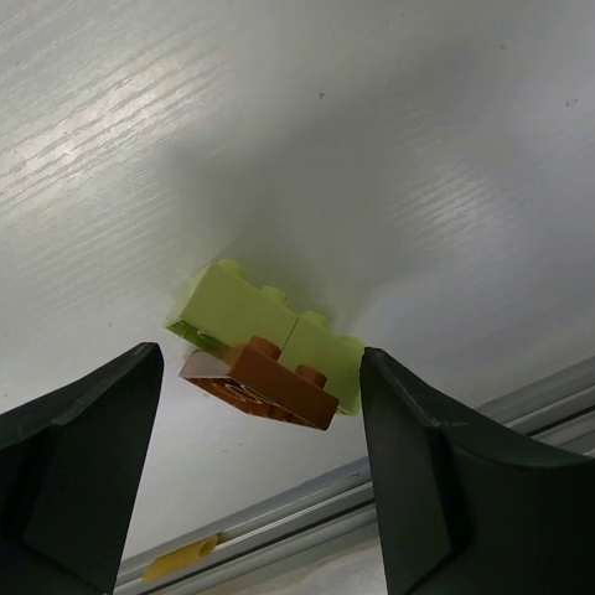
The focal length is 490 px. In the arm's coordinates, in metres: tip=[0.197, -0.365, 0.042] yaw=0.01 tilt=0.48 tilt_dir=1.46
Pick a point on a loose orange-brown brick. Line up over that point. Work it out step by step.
Loose orange-brown brick: at (263, 382)
Going straight down, the gripper lands at: (255, 356)
Offset right in the image: about 0.001 m
Offset up in the image: about 0.005 m (measured in the arm's xy plane; from this camera angle, the point appears below the landing spot)
Image right, in the arm's axes = (cos(yaw), sin(yaw)) = (cos(0.01), sin(0.01)) = (1.000, 0.010)
Image up, in the arm's axes = (-sin(yaw), cos(yaw)) = (-0.010, 1.000)
Move = offset right * image right + offset up * image up = 0.001 * (1.000, 0.010) + 0.005 * (-0.010, 1.000) = (0.001, 0.005) m
New position = tip + move = (0.197, -0.365) + (0.001, 0.005) = (0.198, -0.360) m
Distance to move = sqrt(0.001^2 + 0.005^2) = 0.005 m
Lined up already (within 0.02 m)? 0.005 < 0.02, so yes
